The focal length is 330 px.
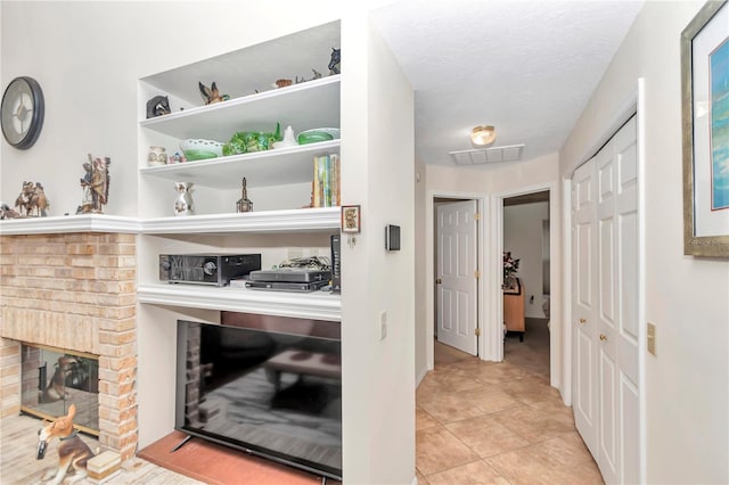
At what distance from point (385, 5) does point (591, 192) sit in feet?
5.73

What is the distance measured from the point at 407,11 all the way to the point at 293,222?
1.03m

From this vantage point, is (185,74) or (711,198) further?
(185,74)

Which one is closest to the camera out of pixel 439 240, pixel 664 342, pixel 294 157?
pixel 664 342

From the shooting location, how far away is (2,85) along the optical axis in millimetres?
2561

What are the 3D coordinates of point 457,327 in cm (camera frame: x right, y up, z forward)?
(122, -112, 432)

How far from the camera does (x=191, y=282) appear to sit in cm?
192

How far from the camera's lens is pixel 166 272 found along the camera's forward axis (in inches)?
78.8

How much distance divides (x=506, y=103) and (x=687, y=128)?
1.32 meters

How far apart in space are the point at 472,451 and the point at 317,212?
197 cm

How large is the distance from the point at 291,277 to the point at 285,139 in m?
0.71

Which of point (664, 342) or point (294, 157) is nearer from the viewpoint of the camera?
point (664, 342)

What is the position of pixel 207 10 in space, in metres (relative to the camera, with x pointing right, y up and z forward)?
(-0.82, 1.22, 1.72)

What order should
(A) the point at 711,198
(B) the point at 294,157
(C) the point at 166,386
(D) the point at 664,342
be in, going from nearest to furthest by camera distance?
(A) the point at 711,198 → (D) the point at 664,342 → (B) the point at 294,157 → (C) the point at 166,386

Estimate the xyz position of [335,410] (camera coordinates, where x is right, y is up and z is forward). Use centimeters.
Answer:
(-15, -88, 172)

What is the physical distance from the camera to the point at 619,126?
165cm

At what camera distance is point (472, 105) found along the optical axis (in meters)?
2.20

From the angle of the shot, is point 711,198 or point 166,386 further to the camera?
point 166,386

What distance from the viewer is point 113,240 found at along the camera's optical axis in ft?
6.24

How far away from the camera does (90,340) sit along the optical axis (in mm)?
1983

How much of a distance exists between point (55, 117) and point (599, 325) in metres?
3.85

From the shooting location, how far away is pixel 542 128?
2570 mm

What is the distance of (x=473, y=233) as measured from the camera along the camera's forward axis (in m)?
4.02
